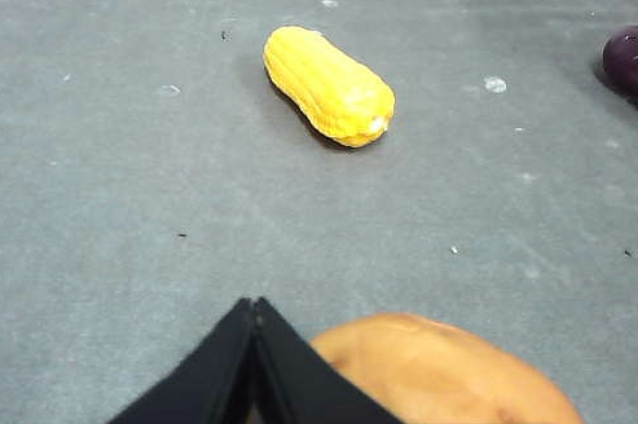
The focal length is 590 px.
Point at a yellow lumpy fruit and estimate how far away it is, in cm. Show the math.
Pixel: (331, 84)
Opposite edges: (304, 116), (347, 56)
Apparent size = sqrt((347 - 304)**2 + (116 - 56)**2) = 74 px
Actual size ~ 4.6 cm
Distance from the camera = focal length * actual size / apparent size = 590 * 4.6 / 74 = 36.7 cm
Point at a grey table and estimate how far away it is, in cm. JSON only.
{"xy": [23, 212], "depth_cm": 30.0}
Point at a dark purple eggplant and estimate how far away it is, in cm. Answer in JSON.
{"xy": [633, 62], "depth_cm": 39.6}
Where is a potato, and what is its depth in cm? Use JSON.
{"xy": [436, 372], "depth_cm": 13.8}
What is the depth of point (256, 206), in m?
0.309
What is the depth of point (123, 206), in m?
0.306
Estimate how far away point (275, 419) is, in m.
0.096
